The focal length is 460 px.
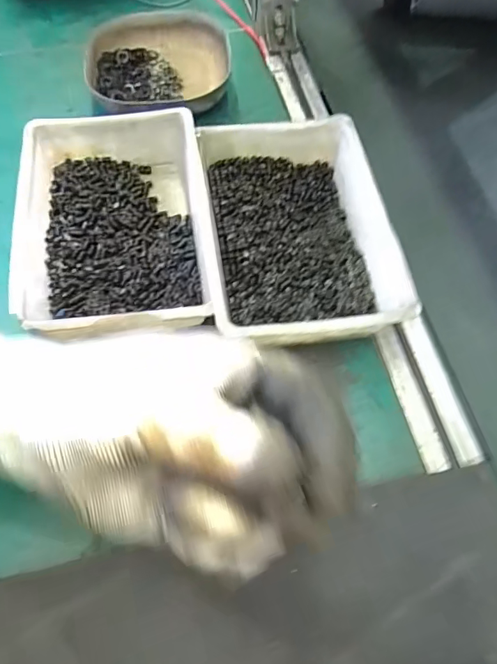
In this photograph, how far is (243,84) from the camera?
49.8 cm

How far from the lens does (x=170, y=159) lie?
0.429 m

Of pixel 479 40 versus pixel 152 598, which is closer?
pixel 152 598

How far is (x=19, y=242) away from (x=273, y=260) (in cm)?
18.9

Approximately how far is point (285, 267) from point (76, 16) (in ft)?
1.401

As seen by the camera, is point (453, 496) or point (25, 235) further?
point (25, 235)

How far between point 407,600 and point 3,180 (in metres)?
0.476

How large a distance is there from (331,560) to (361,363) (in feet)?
0.449

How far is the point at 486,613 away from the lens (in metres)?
0.278

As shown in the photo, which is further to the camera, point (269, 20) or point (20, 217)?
point (269, 20)

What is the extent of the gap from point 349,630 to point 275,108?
0.470 meters

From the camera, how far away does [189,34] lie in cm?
51.0

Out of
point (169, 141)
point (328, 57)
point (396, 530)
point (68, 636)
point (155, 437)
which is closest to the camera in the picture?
point (155, 437)

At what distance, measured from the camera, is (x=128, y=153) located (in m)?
0.418

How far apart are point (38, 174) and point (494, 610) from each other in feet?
1.473

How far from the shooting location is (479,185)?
450 millimetres

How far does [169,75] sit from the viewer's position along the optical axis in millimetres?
490

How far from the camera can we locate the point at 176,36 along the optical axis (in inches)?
19.93

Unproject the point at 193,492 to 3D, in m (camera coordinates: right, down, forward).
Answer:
(-0.017, 0.049, 0.143)

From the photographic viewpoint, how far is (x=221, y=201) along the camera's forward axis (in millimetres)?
384

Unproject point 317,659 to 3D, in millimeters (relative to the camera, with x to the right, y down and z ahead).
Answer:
(40, 189, 268)

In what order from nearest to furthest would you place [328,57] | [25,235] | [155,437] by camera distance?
1. [155,437]
2. [25,235]
3. [328,57]

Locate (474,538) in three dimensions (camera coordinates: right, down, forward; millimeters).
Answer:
(145, 132, 296)
